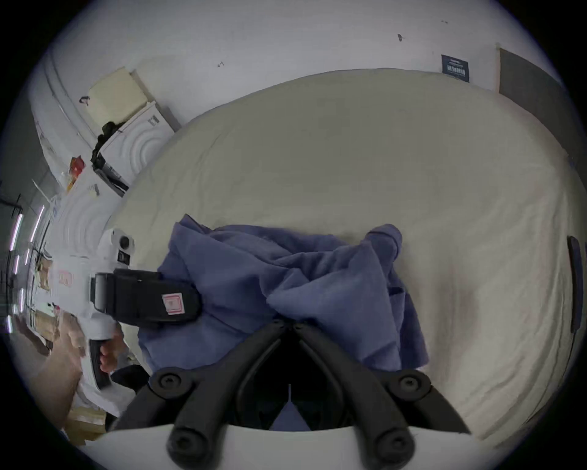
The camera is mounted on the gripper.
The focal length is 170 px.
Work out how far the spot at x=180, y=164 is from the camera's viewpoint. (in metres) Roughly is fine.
The depth is 0.39 metres.
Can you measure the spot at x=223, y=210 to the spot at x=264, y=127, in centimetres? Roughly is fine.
I'd say 22 centimetres.
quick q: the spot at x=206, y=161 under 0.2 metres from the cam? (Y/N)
N
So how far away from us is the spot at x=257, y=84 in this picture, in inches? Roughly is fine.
I'd say 29 inches.
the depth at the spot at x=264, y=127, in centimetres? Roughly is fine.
Looks like 31 centimetres.
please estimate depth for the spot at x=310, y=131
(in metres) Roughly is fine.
It's roughly 0.24 metres from the lens.
